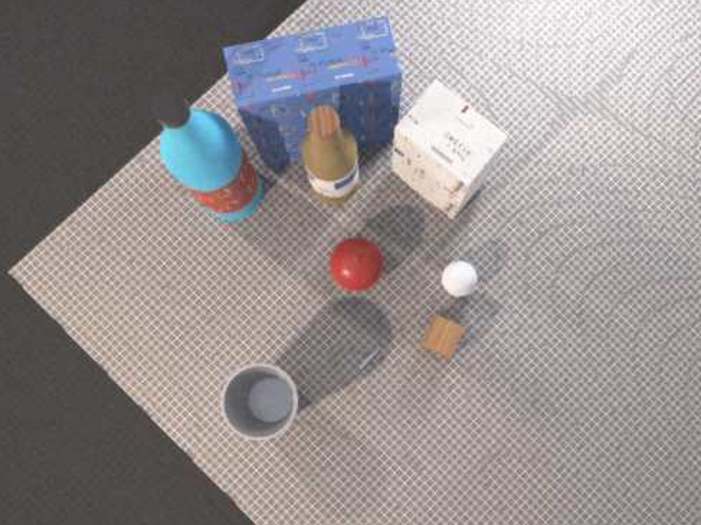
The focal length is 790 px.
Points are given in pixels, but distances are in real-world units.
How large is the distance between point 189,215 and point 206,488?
85.4cm

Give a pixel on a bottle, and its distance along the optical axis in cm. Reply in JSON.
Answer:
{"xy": [330, 157], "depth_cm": 82.4}

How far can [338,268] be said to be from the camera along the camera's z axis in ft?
3.03

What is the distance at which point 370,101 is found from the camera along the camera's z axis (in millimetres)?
845

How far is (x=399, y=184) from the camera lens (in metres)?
0.99

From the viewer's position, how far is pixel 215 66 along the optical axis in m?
1.80

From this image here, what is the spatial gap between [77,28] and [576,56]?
4.039 ft

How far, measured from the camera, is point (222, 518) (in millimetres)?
1647

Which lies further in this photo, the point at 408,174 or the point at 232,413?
the point at 408,174

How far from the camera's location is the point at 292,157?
98.2 cm

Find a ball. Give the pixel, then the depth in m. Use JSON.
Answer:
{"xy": [459, 278], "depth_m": 0.928}

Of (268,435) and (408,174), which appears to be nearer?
(268,435)

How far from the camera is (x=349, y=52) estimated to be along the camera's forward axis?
31.15 inches

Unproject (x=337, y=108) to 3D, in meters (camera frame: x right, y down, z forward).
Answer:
(-0.013, -0.164, 0.846)

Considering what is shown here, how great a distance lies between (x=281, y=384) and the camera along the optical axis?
954mm

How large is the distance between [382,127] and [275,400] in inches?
13.79

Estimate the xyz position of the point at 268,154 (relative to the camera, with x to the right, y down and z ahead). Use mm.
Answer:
(-96, -128, 950)

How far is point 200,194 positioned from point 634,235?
0.53 metres

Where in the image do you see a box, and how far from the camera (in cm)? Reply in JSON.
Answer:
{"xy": [445, 148], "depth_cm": 81.8}
